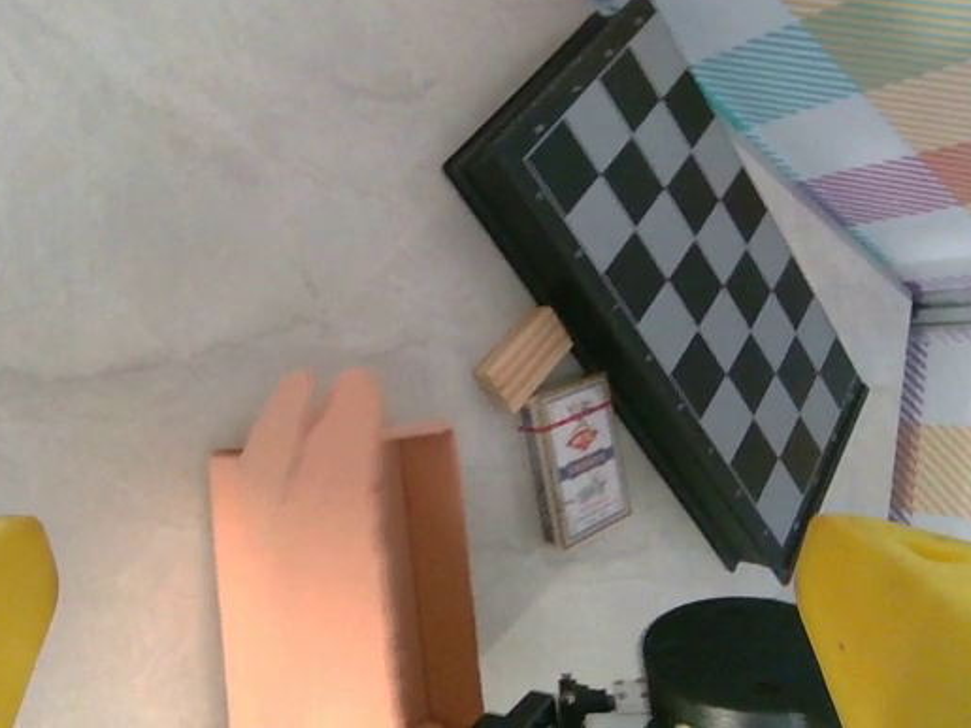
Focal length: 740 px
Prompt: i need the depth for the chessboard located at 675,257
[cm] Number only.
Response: 44.9

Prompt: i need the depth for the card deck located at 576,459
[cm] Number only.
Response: 41.7

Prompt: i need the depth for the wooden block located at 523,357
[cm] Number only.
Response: 40.7

